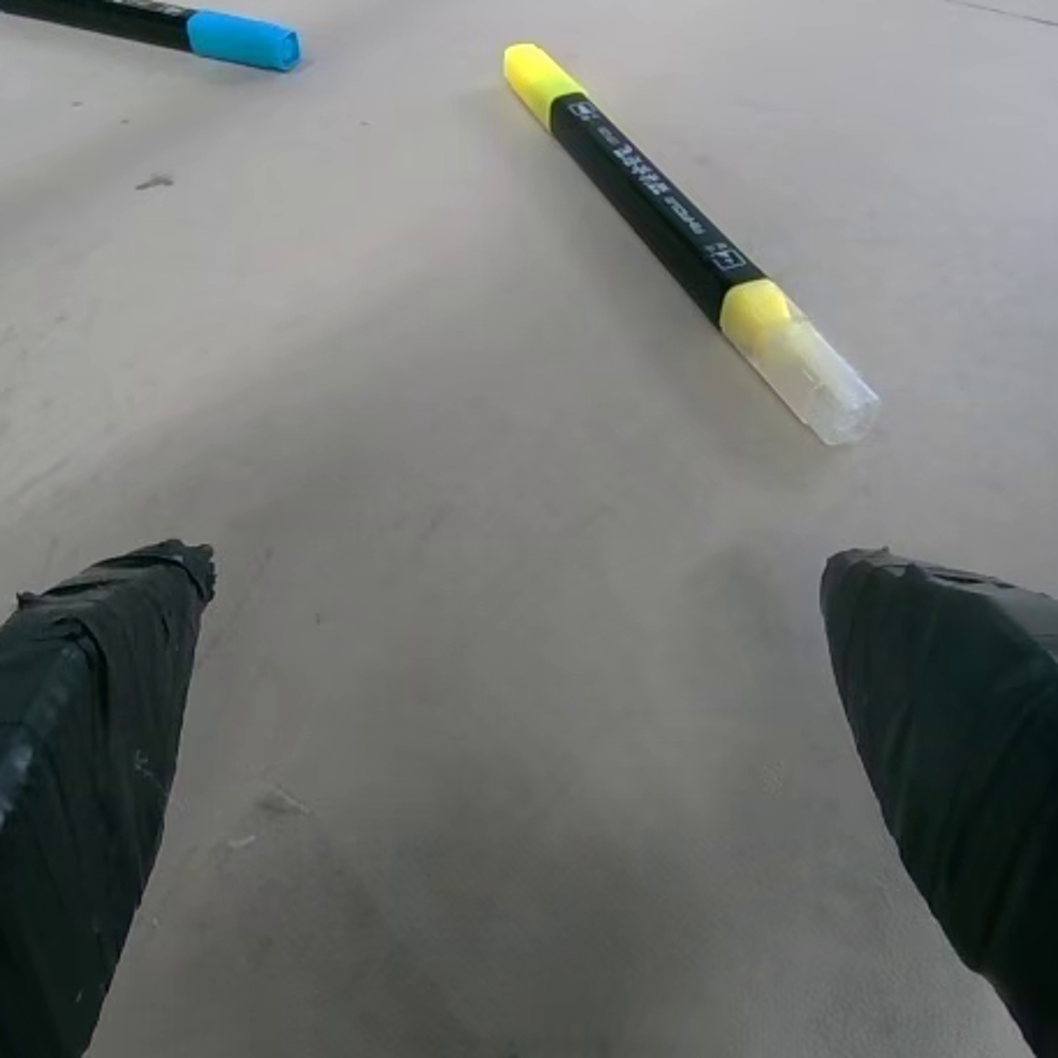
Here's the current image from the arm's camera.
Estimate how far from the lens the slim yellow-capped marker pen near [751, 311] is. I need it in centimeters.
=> 15.5
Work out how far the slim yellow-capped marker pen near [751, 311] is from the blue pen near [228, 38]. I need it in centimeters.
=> 16.1
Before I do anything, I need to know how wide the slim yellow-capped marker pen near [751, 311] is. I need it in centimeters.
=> 1.1
